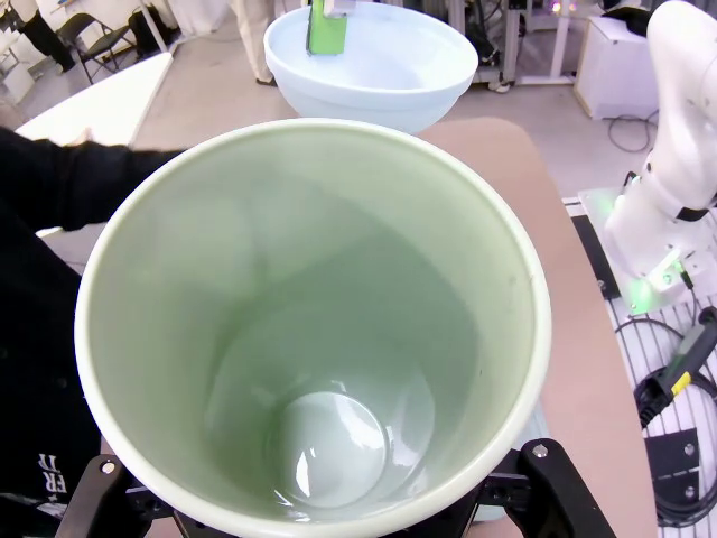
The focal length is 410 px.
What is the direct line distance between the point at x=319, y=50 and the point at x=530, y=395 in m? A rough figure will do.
0.23 m.
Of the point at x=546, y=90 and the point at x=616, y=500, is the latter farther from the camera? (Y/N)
N.
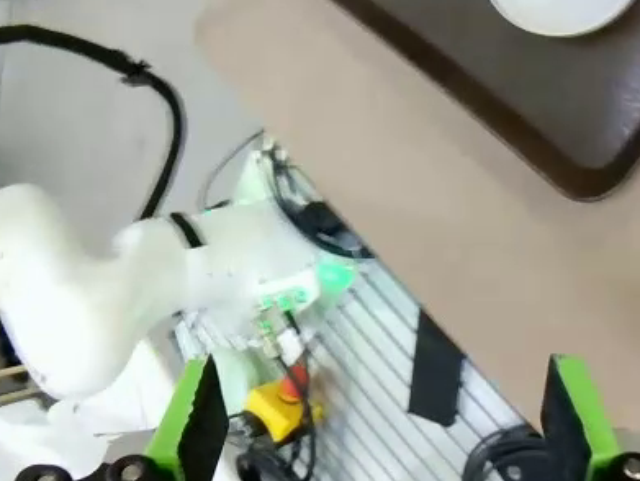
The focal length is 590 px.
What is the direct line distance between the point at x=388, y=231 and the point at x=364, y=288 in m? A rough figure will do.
0.22 m.
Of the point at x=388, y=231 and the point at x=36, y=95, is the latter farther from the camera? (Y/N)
Y.
